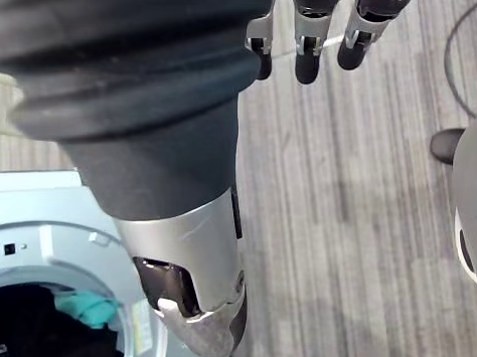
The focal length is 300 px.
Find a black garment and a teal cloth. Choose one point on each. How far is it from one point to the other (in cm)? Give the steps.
Black garment: pixel (49, 343), depth ≈ 49.2 cm
Teal cloth: pixel (85, 306), depth ≈ 51.5 cm
Difference across the image ≈ 6.9 cm
Depth difference = 51.5 - 49.2 = 2.3 cm
Straight-line distance = sqrt(difference across the image^2 + depth difference^2) = sqrt(6.9^2 + 2.3^2) = 7.3 cm
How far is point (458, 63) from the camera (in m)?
0.571
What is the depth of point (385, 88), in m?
0.635
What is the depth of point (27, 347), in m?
0.468
